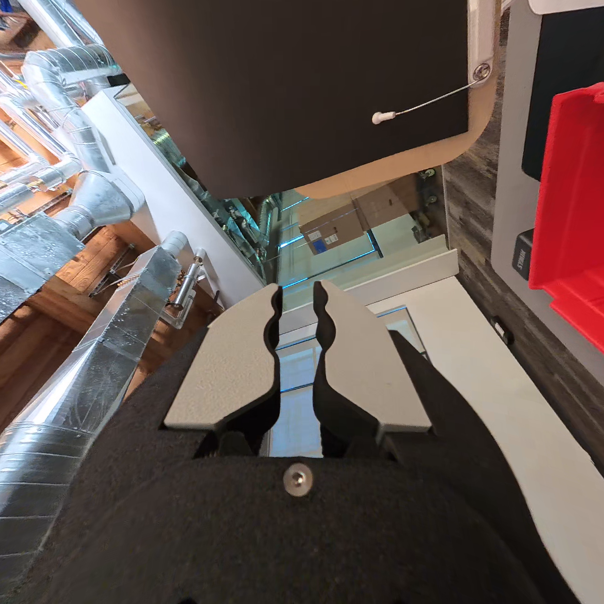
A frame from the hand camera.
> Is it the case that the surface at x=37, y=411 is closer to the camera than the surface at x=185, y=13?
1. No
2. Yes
1.
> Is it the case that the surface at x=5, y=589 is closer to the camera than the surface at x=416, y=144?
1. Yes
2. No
2.
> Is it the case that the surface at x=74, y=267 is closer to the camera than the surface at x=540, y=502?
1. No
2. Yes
1.
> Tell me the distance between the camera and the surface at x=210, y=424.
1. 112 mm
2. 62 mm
2.
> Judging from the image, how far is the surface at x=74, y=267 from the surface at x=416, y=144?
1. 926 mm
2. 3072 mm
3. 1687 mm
2.
